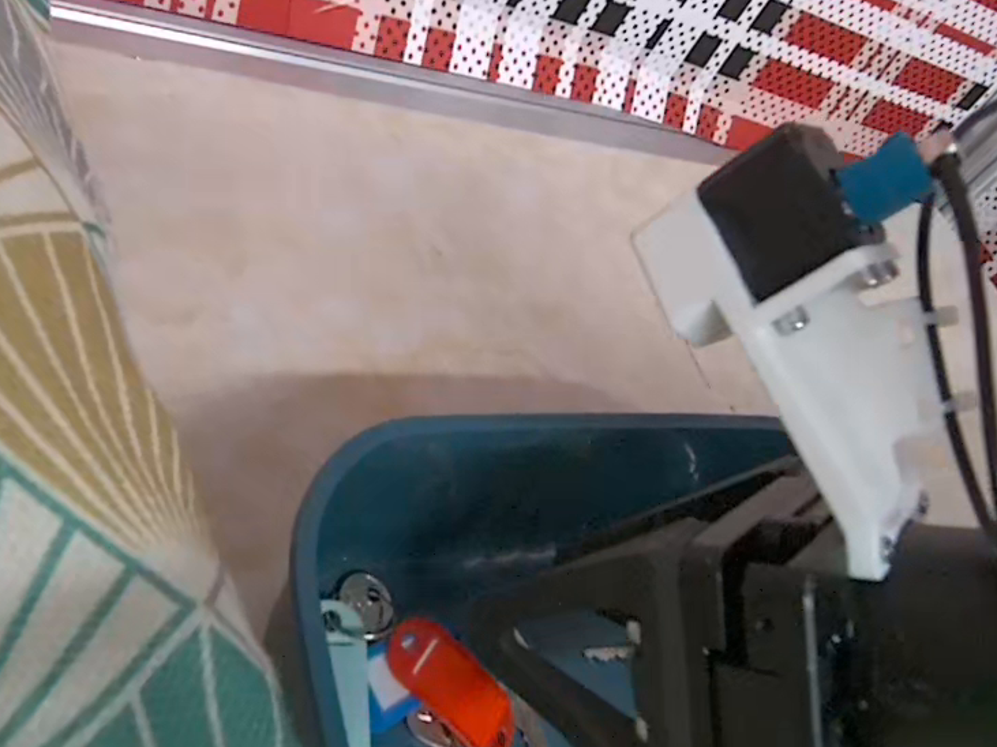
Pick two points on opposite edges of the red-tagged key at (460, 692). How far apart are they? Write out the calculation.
Actual size: about 4.8 cm
Edges: (396, 628), (511, 743)
Size in pixels = sqrt((511 - 396)^2 + (743 - 628)^2) = 163 px
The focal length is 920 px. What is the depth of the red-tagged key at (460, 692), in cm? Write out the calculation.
Distance from the camera = focal length * actual size / size in pixels = 920 * 4.8 / 163 = 27.1 cm
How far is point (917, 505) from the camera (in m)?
0.20
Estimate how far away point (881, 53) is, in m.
0.67
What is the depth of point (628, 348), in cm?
44.5
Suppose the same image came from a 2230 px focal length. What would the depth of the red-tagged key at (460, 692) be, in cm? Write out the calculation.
Distance from the camera = focal length * actual size / size in pixels = 2230 * 4.8 / 163 = 65.7 cm
